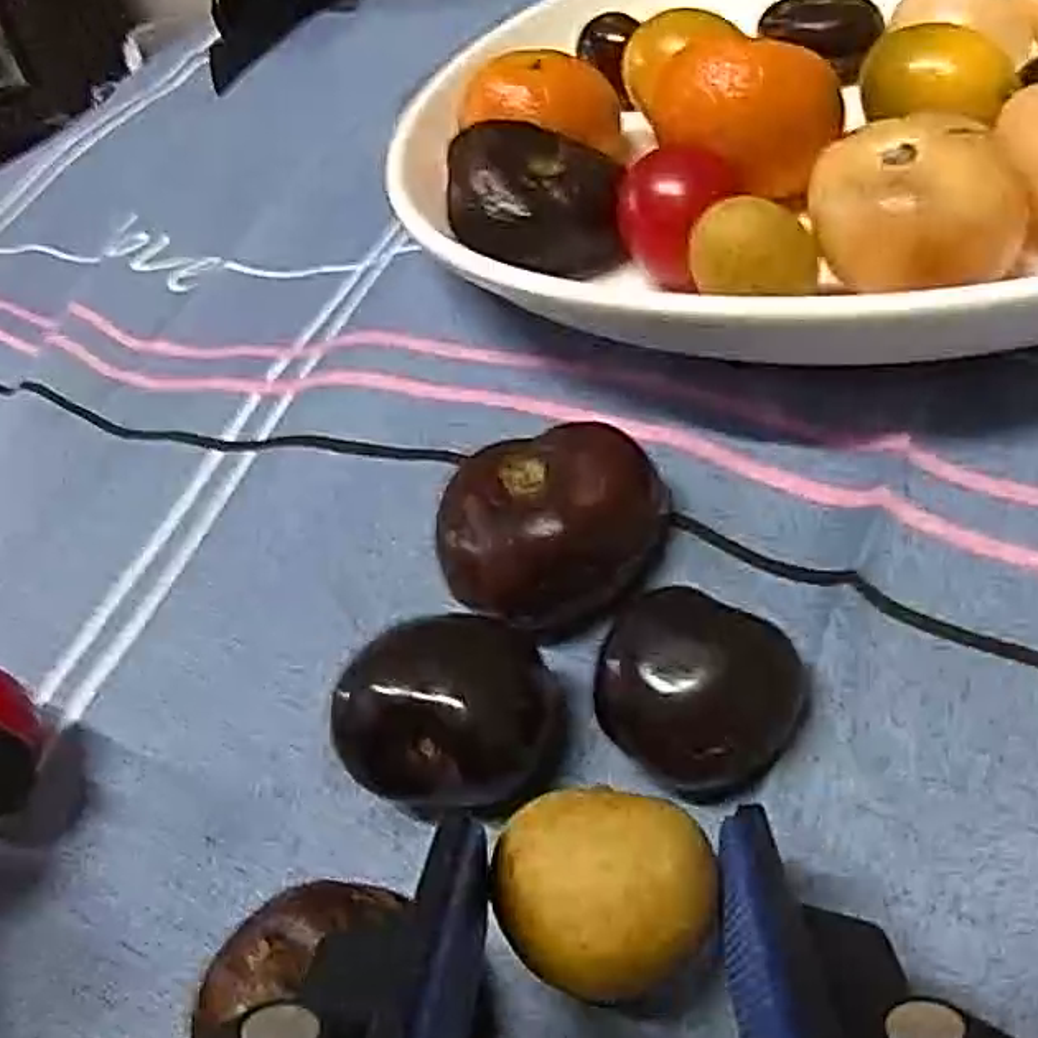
Input: What's the grasp width for the dark fruit at x=697, y=684? Reply in plain English.
Output: To fit around the dark fruit at x=697, y=684, the fingers should spread 1.2 inches.
Input: How far would I have to move to get from the dark fruit at x=697, y=684 to the pale tan round fruit at x=916, y=201 in a straight line? Reply in plain English.
Output: The segment joining the dark fruit at x=697, y=684 and the pale tan round fruit at x=916, y=201 has a length of 4.1 inches.
Input: From the camera, how far is the dark fruit at x=697, y=684? Reply in plain English.
Output: Along the camera's viewing axis, the dark fruit at x=697, y=684 is 5.6 inches out.
Input: Estimate the distance from the camera to the pale tan round fruit at x=916, y=201. Reply in plain English.
Output: Measured from the camera, the pale tan round fruit at x=916, y=201 is 6.9 inches away.
